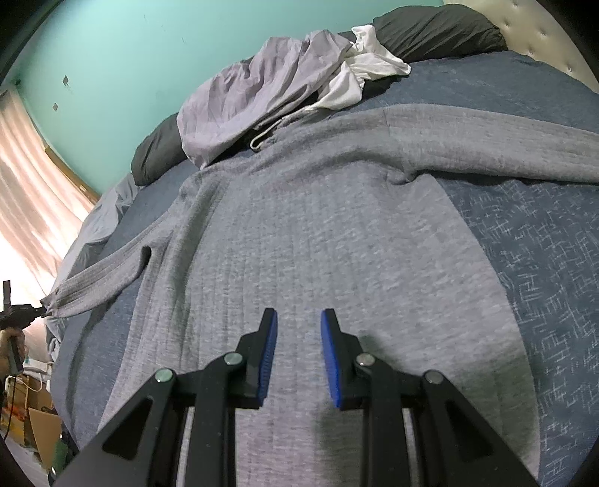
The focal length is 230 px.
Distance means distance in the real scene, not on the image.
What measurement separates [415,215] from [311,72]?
0.472 metres

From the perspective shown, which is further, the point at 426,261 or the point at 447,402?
the point at 426,261

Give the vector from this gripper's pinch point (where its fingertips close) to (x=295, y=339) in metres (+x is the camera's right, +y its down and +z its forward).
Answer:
(-0.004, 0.026, 0.034)

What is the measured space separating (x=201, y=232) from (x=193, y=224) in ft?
0.064

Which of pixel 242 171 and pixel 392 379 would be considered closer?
pixel 392 379

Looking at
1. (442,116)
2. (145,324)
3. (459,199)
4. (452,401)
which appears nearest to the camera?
(452,401)

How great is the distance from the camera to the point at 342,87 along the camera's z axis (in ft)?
1.345

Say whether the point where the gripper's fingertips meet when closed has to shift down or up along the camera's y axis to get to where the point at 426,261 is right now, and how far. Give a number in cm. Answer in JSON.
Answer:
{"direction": "up", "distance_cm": 3.2}

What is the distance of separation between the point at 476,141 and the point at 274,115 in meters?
0.416

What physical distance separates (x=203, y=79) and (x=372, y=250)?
126.1cm

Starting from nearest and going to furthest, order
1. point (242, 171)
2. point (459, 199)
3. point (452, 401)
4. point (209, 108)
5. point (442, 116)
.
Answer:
point (452, 401) < point (459, 199) < point (442, 116) < point (242, 171) < point (209, 108)

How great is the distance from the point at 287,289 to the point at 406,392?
14.3 cm

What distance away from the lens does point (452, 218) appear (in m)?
0.156

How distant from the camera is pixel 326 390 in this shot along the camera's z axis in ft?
0.425

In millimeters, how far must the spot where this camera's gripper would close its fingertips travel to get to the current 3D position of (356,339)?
44

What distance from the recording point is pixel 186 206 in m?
0.434

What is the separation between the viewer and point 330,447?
10.3cm

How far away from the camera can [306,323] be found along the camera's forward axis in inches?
6.60

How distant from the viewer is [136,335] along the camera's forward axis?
268 mm

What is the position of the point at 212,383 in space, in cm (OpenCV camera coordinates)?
(-2.8, 4.2, 6.3)

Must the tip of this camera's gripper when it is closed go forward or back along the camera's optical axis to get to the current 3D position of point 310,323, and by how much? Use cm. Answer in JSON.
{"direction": "forward", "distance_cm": 3.7}

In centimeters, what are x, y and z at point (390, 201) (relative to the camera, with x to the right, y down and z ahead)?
(8.4, -4.9, 19.6)

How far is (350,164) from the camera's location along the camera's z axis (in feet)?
0.795

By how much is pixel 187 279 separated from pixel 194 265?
0.079ft

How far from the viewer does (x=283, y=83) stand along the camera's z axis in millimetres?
435

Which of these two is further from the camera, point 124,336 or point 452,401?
point 124,336

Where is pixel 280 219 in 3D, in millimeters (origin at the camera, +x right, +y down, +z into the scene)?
(-21, -41, 256)
